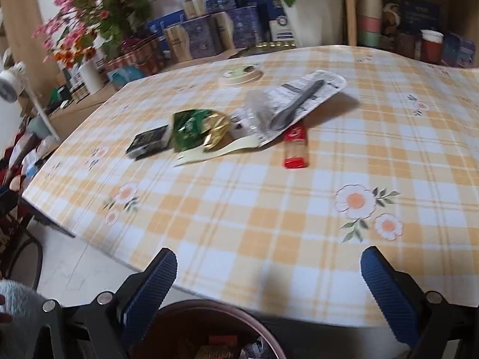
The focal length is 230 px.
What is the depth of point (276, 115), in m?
0.282
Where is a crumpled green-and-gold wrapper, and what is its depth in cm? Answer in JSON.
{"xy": [198, 128], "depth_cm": 27.5}
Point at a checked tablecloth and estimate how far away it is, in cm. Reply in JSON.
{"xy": [437, 133], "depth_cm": 24.7}
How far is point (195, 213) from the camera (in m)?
0.218
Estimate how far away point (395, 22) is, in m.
0.517
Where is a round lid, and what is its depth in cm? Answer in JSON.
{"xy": [240, 74], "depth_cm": 41.0}
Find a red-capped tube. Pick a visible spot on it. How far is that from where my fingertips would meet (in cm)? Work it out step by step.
Where the fingertips would meet: at (271, 249), depth ≈ 12.9 cm
Red-capped tube: at (296, 146), depth ≈ 25.3 cm
Ahead = object depth − fingertip depth = 25.3 − 12.9 = 12.4 cm
Right of the fingertips ≈ 2.9 cm
Down from the fingertips ≈ -8.1 cm
Distance = √(ahead² + right² + down²) = √(12.4² + 2.9² + (-8.1)²) = 15.1 cm
